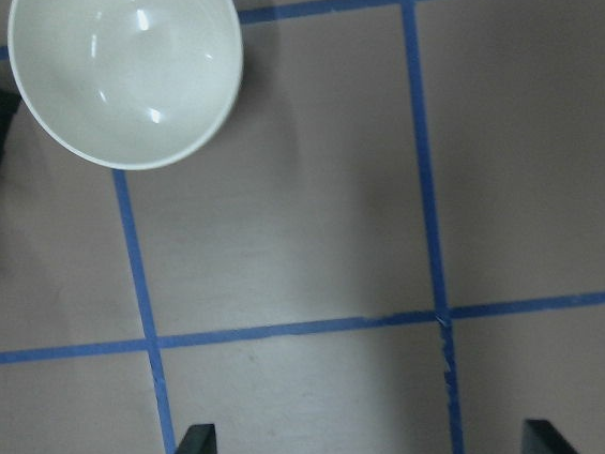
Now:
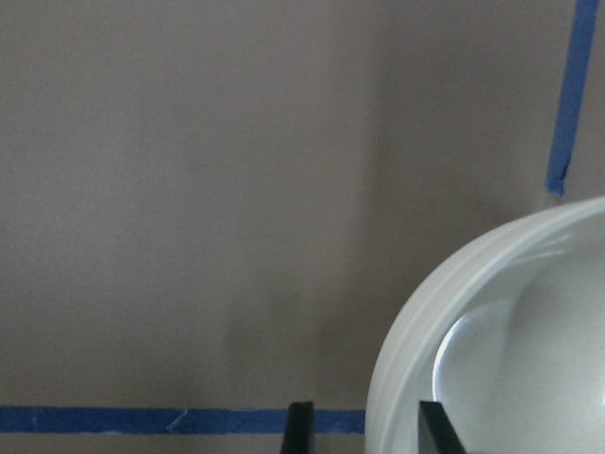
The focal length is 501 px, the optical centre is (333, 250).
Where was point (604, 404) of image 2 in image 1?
out of view
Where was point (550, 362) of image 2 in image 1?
out of view
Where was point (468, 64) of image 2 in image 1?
out of view
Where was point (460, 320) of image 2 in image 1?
out of view
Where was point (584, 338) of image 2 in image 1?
out of view
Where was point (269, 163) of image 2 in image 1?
[602, 146]
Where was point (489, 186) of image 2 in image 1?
out of view
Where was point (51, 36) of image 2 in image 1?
[497, 110]
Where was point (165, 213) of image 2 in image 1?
[554, 180]
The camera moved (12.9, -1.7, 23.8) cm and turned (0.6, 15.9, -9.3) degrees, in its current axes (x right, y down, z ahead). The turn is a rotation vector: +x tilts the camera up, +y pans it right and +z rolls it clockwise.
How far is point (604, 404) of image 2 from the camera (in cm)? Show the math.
Same point in image 1: out of view, so can't triangulate
Depth ≈ 20.2 cm
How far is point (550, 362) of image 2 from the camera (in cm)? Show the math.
Same point in image 1: out of view, so can't triangulate
Depth ≈ 20.3 cm
